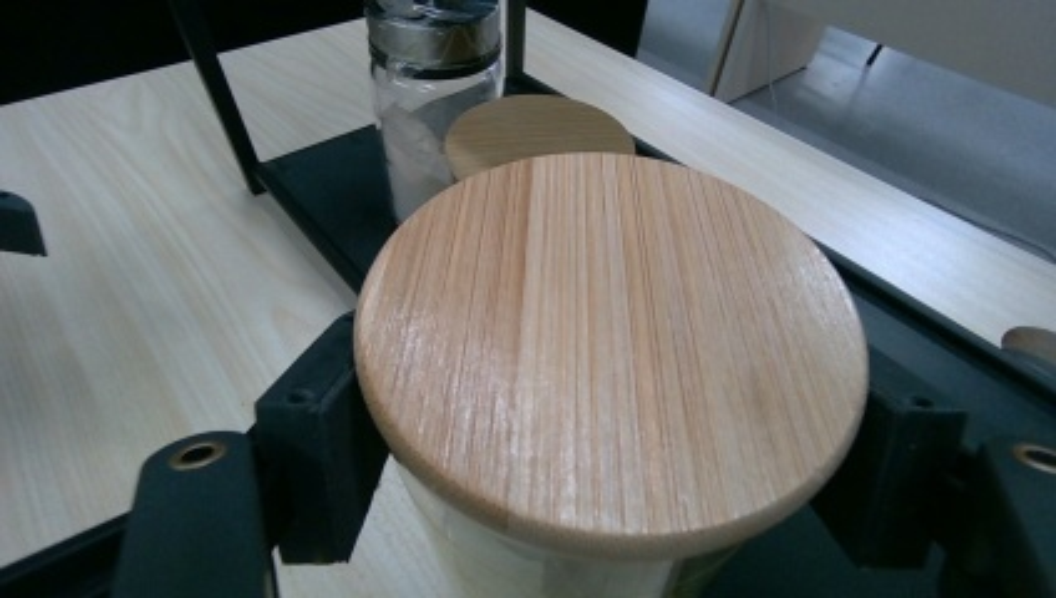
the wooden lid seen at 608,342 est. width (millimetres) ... 67
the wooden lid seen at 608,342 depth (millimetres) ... 72
